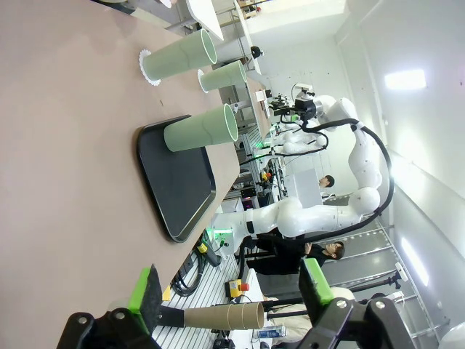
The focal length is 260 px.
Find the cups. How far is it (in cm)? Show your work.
Location: (200, 129)
Edge pixels: (164, 133), (236, 122)
Apparent span = √((236 - 164)² + (133 - 122)²) = 73 px
Physical span ≈ 17.2 cm
Depth = focal length × physical span / apparent span = 260 × 17.2 / 73 = 61.3 cm
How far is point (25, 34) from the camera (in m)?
0.25
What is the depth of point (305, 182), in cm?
261.1
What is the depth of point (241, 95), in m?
4.51
